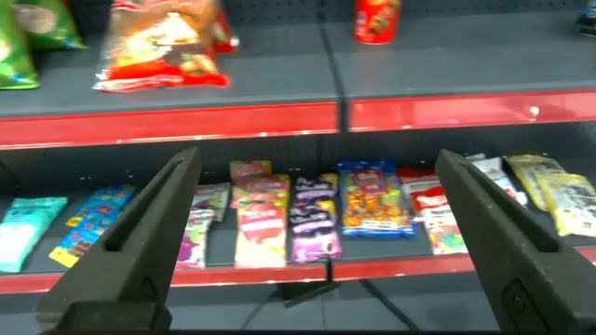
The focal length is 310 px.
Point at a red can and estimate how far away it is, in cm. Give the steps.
Position in the image: (369, 27)
Endpoints: (356, 21), (398, 21)
Apparent size = 398 - 356 = 42 px
True size ≈ 6.7 cm
Distance from the camera = focal length × true size / apparent size = 310 × 6.7 / 42 = 49.5 cm
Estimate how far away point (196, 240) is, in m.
0.690
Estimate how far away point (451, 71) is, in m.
0.425
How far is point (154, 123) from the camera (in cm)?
38.9
